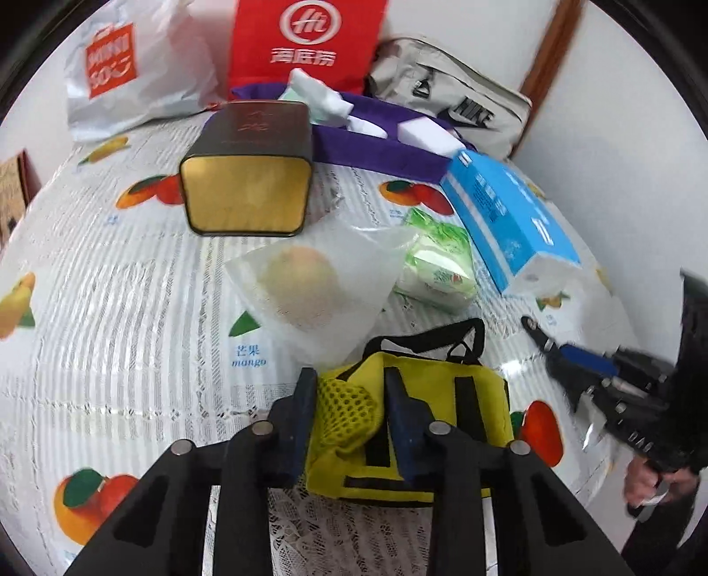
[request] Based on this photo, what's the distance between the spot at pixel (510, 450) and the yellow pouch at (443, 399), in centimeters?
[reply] About 5.7 cm.
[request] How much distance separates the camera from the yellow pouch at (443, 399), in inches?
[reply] About 4.7 in.
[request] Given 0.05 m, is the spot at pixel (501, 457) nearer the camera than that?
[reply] Nope.
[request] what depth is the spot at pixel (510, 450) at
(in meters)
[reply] About 0.062 m.
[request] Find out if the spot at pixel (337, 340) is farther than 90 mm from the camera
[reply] Yep.
